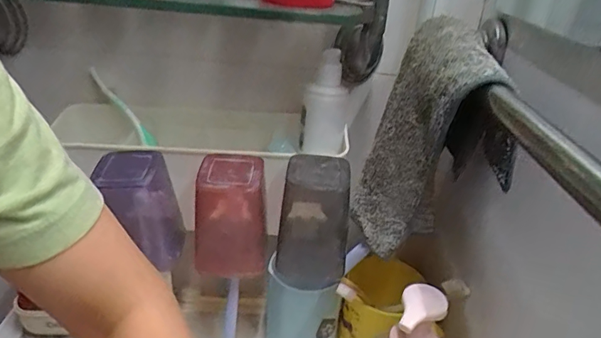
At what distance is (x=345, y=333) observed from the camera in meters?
0.50

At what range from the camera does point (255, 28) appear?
480 millimetres

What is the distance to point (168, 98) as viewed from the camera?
0.49m

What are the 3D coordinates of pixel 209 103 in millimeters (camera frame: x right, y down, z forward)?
(-96, -68, 494)

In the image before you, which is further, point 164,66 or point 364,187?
point 164,66

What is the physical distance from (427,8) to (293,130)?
17.1 centimetres

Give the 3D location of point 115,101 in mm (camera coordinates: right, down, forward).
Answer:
(-189, -69, 482)

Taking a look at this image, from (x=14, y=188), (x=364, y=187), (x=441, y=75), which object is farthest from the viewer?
(x=364, y=187)

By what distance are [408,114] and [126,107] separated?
28.3 cm

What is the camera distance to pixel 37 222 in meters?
0.23

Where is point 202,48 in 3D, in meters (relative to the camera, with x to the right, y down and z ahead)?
(-0.102, -0.127, 0.493)

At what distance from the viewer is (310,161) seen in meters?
0.42

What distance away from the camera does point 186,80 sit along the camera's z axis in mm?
492

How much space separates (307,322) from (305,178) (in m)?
0.16

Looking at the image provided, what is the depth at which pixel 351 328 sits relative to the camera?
0.49 m

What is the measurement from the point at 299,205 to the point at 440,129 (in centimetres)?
15.7

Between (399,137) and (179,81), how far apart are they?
24.1 centimetres

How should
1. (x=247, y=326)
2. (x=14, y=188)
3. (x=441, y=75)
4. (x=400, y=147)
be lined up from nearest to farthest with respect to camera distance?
1. (x=14, y=188)
2. (x=441, y=75)
3. (x=400, y=147)
4. (x=247, y=326)

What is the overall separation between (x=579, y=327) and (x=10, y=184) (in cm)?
39.6

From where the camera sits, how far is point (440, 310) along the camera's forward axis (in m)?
0.36

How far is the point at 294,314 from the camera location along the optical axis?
0.48 m

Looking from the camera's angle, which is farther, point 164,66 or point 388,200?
point 164,66

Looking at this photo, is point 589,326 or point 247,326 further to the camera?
point 247,326
